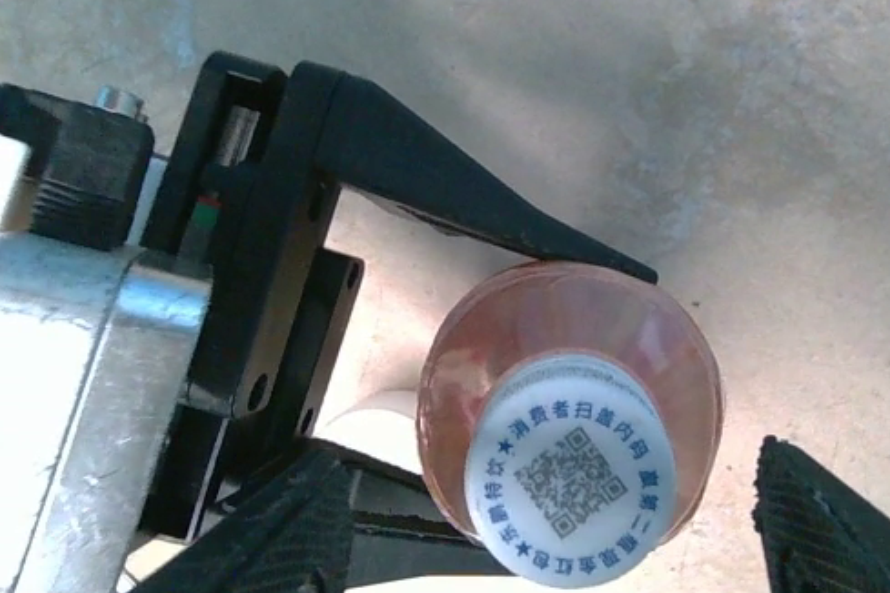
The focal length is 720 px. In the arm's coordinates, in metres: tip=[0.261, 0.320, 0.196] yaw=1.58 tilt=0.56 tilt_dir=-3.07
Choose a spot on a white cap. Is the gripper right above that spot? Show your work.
White cap: pixel (568, 462)
Going straight down, the gripper lands at: (554, 482)
Gap right in the picture ≈ 0.002 m
Gap up in the picture ≈ 0.002 m
Picture right, in the arm's axes = (cos(yaw), sin(yaw)) = (cos(1.58), sin(1.58)) = (-0.009, 1.000)
Picture up, in the arm's axes = (-sin(yaw), cos(yaw)) = (-1.000, -0.009)
Move = gap right × picture right + gap up × picture up = 0.002 × (-0.009, 1.000) + 0.002 × (-1.000, -0.009) = (-0.002, 0.002) m
Goal = tip + move = (0.261, 0.320) + (-0.002, 0.002) = (0.259, 0.322) m
Distance to move = √((-0.002)² + 0.002²) = 0.003 m
Lined up (within 0.02 m)? 0.003 < 0.02, so yes
